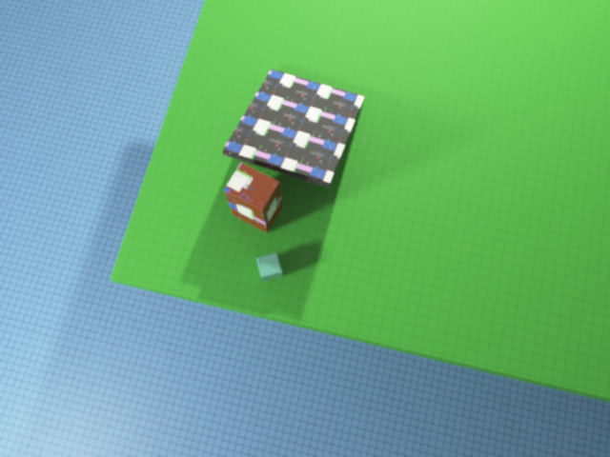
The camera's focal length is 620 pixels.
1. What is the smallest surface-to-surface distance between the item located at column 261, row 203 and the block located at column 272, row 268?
1.7 in
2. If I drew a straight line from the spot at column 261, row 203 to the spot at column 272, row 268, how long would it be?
4.5 in
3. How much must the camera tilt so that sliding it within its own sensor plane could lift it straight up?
73°
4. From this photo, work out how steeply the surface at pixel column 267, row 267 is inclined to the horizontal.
0°
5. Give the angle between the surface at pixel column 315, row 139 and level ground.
24°
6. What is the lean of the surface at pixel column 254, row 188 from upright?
90°
